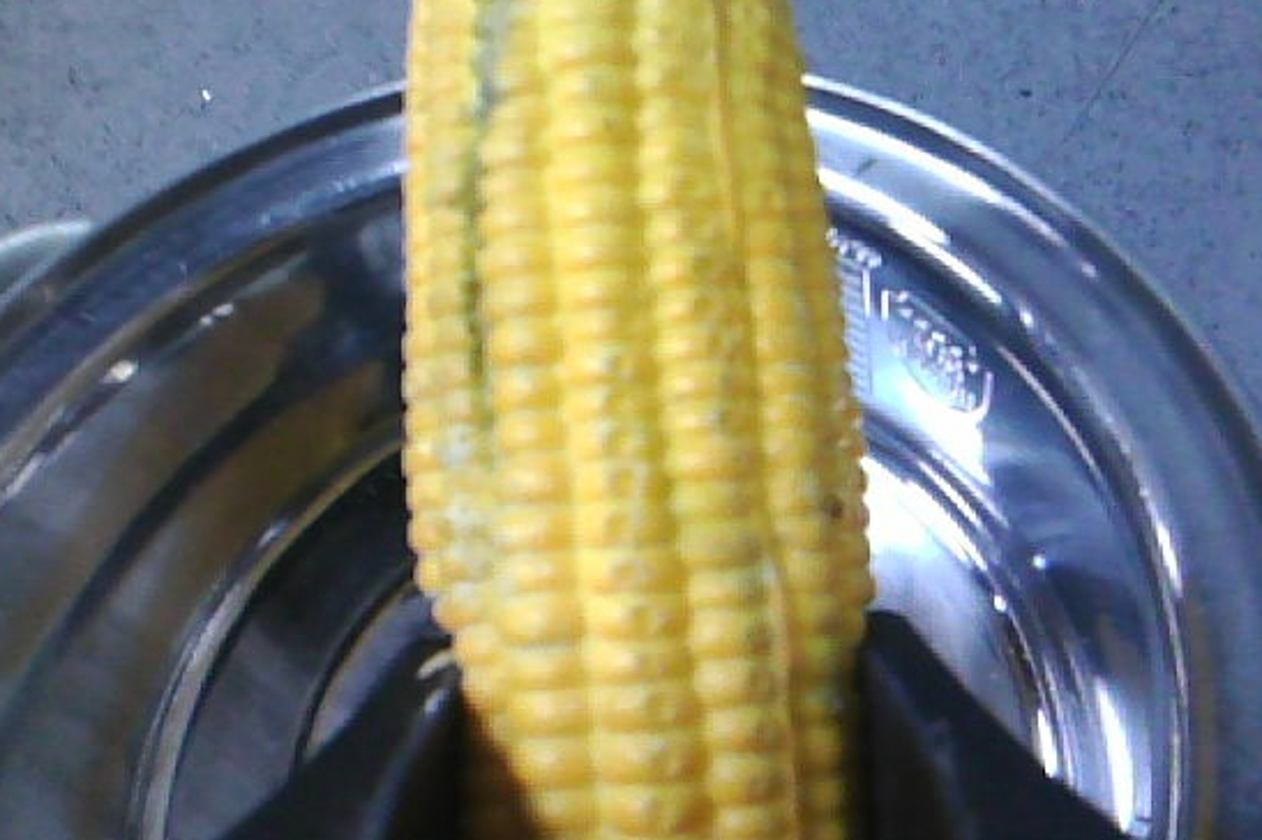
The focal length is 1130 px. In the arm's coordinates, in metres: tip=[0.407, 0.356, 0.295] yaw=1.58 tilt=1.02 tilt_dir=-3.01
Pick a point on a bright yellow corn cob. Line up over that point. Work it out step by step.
Bright yellow corn cob: pixel (631, 460)
Spot straight below the gripper: (654, 695)
Gap right in the picture ≈ 0.005 m (as if seen from straight overhead; perspective puts the point's pixel left of the landing spot)
Gap up in the picture ≈ 0.005 m
Picture right, in the arm's axes = (cos(yaw), sin(yaw)) = (cos(1.58), sin(1.58)) = (-0.009, 1.000)
Picture up, in the arm's axes = (-sin(yaw), cos(yaw)) = (-1.000, -0.009)
Move = gap right × picture right + gap up × picture up = 0.005 × (-0.009, 1.000) + 0.005 × (-1.000, -0.009) = (-0.005, 0.005) m
Target = tip + move = (0.407, 0.356) + (-0.005, 0.005) = (0.402, 0.361) m
Length of the move = √((-0.005)² + 0.005²) = 0.007 m
Lined up to begin with (within 0.02 m)? 0.007 < 0.02, so yes
